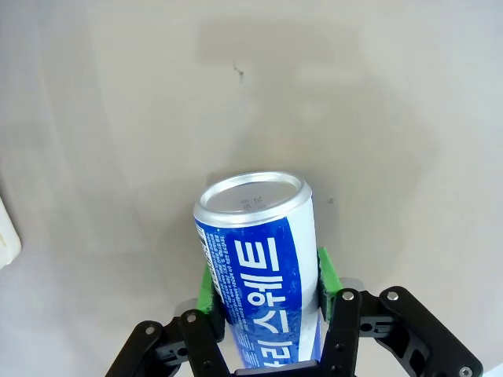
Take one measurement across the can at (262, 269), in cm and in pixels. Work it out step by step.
True size ~ 4.5 cm
Opposite edges: (212, 273), (316, 265)
Apparent size = sqrt((316 - 212)**2 + (273 - 265)**2) = 104 px
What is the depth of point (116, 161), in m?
0.141
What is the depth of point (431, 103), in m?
0.127
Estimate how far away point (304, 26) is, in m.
0.117
